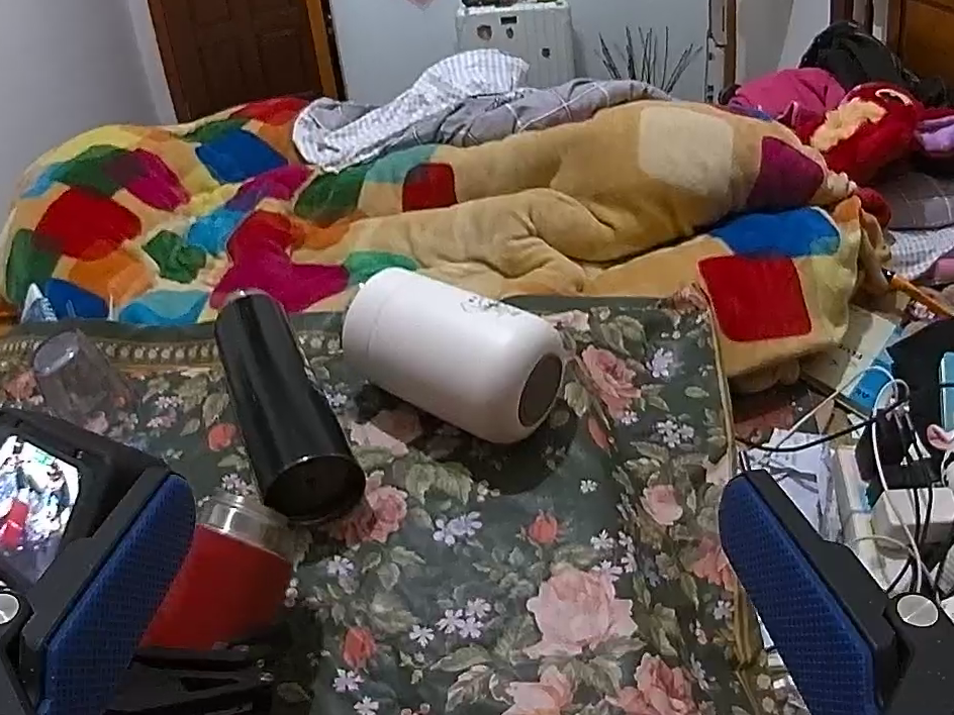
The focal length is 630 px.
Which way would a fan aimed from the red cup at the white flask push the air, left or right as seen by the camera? Right
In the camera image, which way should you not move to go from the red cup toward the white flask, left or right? Left
